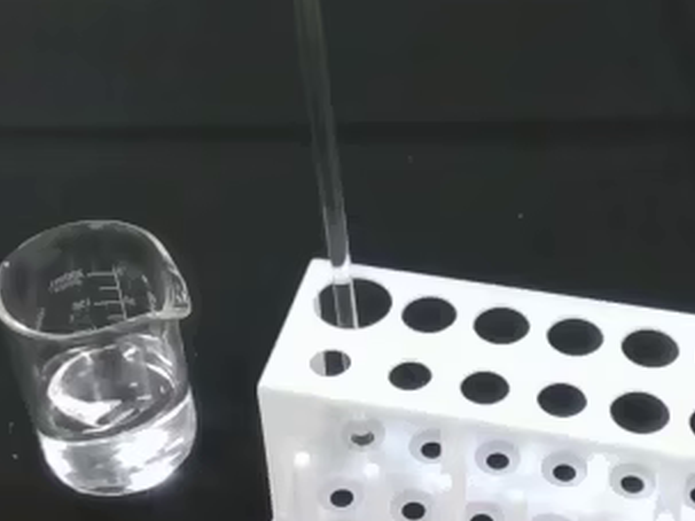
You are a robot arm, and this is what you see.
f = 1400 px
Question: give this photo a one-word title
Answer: laboratory

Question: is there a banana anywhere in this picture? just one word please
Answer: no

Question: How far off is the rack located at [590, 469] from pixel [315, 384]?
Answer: Approx. 105 mm.

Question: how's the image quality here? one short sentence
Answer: it's a bit soft and low-res, with bright glare on the glass.

